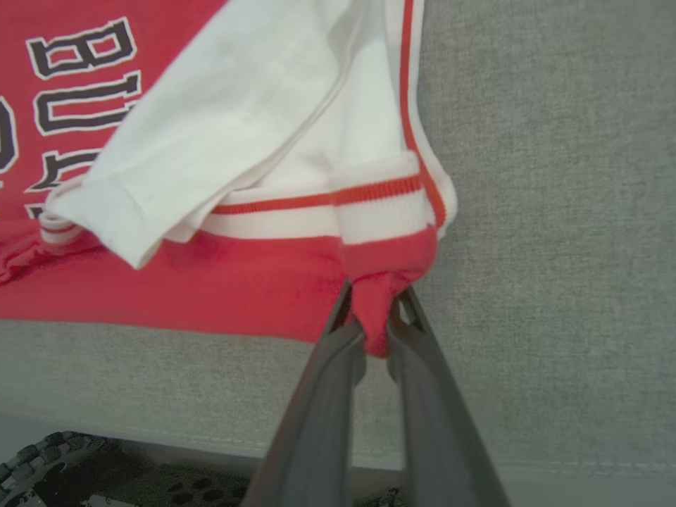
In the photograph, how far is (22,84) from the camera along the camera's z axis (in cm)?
17.6

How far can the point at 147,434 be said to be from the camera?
6.45 inches

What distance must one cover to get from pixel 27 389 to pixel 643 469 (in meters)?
0.278

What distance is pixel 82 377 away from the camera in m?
0.172

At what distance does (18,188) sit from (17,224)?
0.019 meters

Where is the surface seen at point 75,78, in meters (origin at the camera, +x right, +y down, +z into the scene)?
(-0.126, -0.084, 0.169)

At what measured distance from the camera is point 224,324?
14.7 centimetres

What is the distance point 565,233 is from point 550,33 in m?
0.076

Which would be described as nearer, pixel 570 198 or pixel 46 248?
pixel 570 198

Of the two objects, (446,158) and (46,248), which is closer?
(446,158)

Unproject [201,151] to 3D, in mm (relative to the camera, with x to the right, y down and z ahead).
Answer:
(-54, -41, 141)

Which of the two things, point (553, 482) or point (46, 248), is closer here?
point (553, 482)

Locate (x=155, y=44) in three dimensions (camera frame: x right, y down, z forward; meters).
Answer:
(-0.083, -0.095, 0.158)

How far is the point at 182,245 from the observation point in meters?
0.152

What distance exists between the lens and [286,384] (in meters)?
0.146

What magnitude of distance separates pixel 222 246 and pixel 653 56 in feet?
0.593

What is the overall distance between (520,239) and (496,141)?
1.48 inches

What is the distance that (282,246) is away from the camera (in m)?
0.141

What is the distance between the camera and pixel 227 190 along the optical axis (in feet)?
0.460

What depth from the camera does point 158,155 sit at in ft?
0.472

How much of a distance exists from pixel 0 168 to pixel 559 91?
26.0cm
